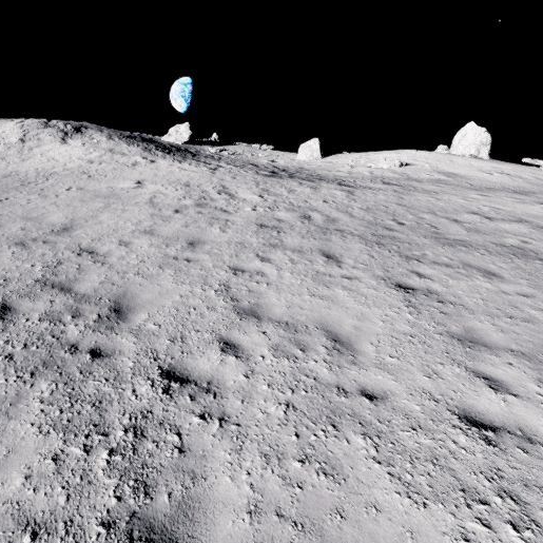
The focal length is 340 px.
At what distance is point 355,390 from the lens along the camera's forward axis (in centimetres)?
476

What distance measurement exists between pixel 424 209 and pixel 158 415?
15625 millimetres

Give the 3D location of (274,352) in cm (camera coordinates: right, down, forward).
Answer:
(5, 134, 546)

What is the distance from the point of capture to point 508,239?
1223 cm

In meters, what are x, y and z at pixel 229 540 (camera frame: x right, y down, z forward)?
(-0.38, 2.38, 2.86)

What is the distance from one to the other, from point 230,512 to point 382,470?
5.55 feet

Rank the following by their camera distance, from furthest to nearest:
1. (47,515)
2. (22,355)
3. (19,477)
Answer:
(22,355)
(19,477)
(47,515)

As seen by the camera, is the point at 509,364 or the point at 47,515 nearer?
the point at 47,515

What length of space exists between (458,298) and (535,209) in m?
14.0

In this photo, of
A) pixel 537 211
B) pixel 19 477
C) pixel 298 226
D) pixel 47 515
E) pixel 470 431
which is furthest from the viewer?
pixel 537 211

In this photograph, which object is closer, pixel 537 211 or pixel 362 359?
pixel 362 359

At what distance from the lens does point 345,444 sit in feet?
12.8

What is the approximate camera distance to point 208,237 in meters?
10.8

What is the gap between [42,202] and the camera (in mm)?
13167

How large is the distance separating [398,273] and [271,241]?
3.92m

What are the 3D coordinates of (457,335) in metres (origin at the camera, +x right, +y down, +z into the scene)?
(3.45, 1.21, 6.31)

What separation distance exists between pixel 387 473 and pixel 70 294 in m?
6.39

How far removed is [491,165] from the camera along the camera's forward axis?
96.1 ft

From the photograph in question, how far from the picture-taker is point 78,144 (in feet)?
89.5

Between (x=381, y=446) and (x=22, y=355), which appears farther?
(x=22, y=355)

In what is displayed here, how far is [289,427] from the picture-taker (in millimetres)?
4065

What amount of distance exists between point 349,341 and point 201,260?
15.3 ft

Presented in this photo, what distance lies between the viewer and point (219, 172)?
23.9 m
